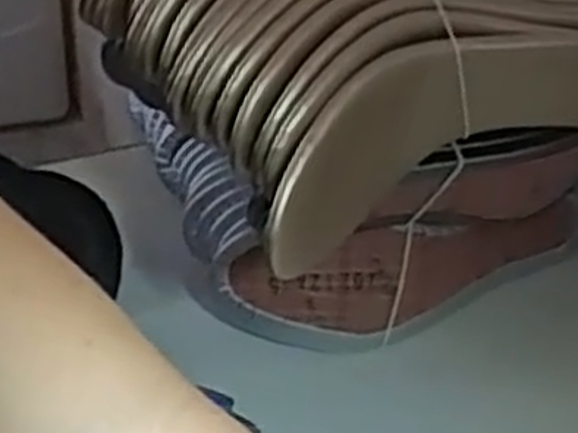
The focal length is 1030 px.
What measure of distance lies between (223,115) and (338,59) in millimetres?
51

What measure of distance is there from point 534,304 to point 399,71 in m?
0.206

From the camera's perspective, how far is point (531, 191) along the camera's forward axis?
50.5cm

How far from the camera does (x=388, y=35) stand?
1.357 ft

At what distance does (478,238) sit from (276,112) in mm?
190

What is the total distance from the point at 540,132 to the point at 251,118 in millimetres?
145

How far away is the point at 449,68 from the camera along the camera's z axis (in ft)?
1.382

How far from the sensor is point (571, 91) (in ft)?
1.483

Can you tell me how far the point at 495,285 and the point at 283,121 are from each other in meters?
0.213

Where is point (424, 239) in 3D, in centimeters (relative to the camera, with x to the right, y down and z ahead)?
(6.9, 1.2, 52.8)

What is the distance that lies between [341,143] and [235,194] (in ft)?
0.445

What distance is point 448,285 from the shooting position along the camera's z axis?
547 millimetres

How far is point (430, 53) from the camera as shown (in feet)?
1.356

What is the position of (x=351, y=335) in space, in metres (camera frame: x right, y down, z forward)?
(0.032, 0.060, 0.528)

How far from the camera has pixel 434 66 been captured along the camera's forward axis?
1.366 feet

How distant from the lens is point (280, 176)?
39.7 cm

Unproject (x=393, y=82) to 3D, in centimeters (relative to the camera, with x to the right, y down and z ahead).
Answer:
(4.2, -5.3, 40.8)

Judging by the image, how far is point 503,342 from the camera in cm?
53.9
